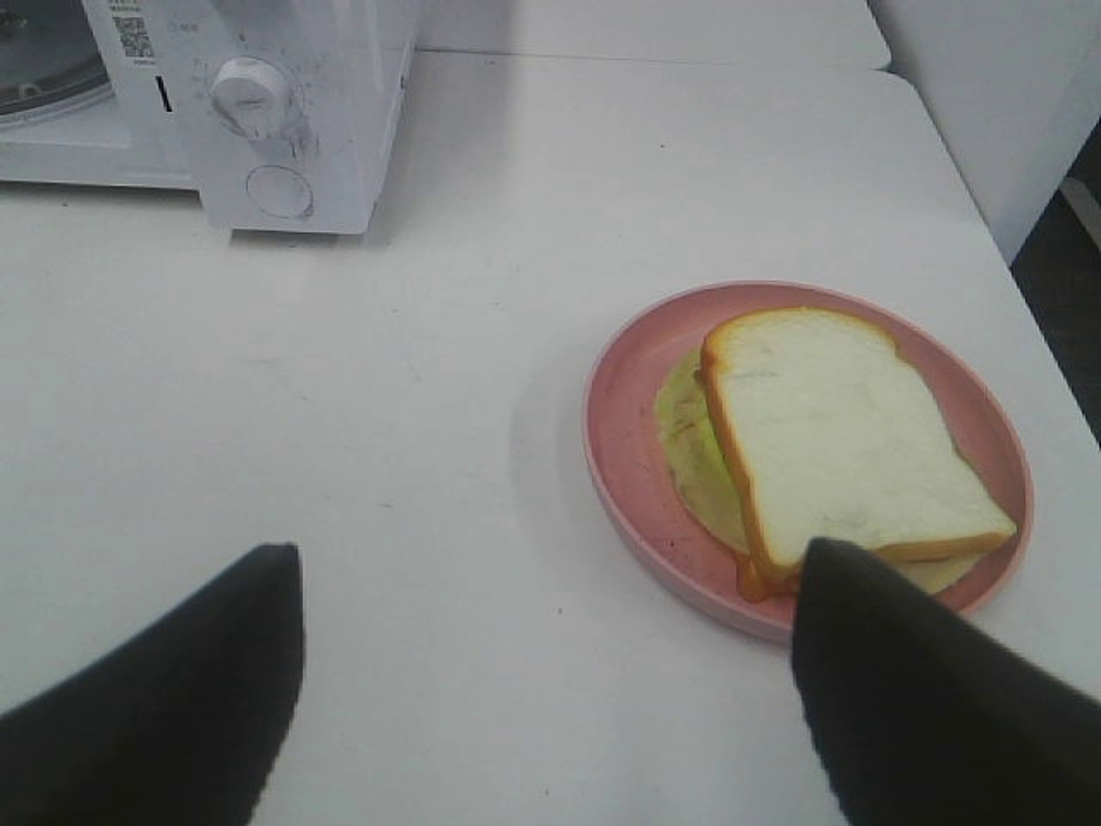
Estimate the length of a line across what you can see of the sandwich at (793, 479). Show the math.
Real size ≈ 12.2 cm
Endpoints: (710, 532), (930, 394)
Size in pixels = sqrt((930 - 710)^2 + (532 - 394)^2) = 260 px
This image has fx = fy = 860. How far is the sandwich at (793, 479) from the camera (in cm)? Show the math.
Depth = focal length * real size / size in pixels = 860 * 12.2 / 260 = 40.4 cm
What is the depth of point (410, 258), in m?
0.524
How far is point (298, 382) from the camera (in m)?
0.456
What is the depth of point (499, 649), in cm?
36.6
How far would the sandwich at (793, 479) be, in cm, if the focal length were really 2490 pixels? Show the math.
Depth = focal length * real size / size in pixels = 2490 * 12.2 / 260 = 116.8 cm
